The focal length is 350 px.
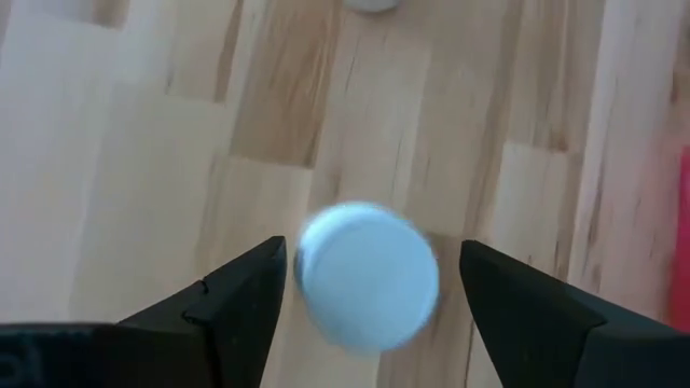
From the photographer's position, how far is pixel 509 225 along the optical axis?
0.168 meters

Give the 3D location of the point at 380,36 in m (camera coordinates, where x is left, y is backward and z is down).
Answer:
(-0.015, -0.162, -0.075)

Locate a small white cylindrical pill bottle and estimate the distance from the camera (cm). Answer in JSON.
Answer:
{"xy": [368, 276], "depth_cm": 8.8}

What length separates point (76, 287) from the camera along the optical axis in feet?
0.469

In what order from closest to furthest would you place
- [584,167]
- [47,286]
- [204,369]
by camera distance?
[204,369] < [47,286] < [584,167]

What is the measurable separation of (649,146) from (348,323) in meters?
0.190

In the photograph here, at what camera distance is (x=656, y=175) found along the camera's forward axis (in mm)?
179

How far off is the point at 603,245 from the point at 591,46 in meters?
0.101

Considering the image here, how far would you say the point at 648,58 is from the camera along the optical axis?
180 mm

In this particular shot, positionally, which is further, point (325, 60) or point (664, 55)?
point (664, 55)

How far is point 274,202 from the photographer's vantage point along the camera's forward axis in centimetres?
15.4

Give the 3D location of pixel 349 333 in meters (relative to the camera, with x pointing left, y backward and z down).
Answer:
(-0.001, -0.087, 0.034)

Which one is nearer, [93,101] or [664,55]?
[93,101]

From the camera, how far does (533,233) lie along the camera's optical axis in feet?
0.556

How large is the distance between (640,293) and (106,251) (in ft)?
0.835

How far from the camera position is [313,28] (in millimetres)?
158

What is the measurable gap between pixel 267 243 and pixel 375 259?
0.033m

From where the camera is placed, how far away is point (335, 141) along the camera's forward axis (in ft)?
0.518
